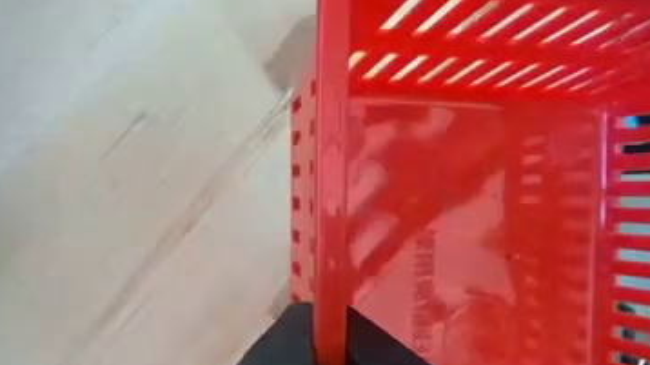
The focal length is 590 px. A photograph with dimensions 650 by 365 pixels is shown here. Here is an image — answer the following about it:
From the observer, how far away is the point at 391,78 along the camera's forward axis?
0.515 ft

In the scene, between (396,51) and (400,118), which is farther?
(400,118)

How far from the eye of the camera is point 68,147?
15.1 centimetres

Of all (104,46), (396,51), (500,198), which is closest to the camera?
(396,51)

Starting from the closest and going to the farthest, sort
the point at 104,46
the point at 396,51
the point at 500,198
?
the point at 396,51, the point at 104,46, the point at 500,198

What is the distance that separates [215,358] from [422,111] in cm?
9.7

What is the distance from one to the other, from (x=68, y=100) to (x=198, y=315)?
0.238 ft

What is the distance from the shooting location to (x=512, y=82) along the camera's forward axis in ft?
0.55

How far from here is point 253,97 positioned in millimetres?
194

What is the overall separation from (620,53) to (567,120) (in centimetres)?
4.2

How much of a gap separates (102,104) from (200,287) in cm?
6.1

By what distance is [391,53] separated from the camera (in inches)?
5.50

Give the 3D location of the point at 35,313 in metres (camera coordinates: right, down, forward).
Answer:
(-0.074, 0.033, 0.142)

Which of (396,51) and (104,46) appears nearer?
(396,51)

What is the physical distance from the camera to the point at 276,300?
0.644ft

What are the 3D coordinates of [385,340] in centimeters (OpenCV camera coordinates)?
(0.9, 2.4, 8.8)

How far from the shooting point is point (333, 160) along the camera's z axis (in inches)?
3.36

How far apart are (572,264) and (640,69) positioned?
0.06 m

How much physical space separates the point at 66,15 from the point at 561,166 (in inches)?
5.89

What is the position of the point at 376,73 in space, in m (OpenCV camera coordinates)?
(0.013, -0.027, 0.153)

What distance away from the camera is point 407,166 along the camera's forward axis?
0.17 metres

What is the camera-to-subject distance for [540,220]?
184 mm

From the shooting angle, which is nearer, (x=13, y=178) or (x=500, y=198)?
(x=13, y=178)
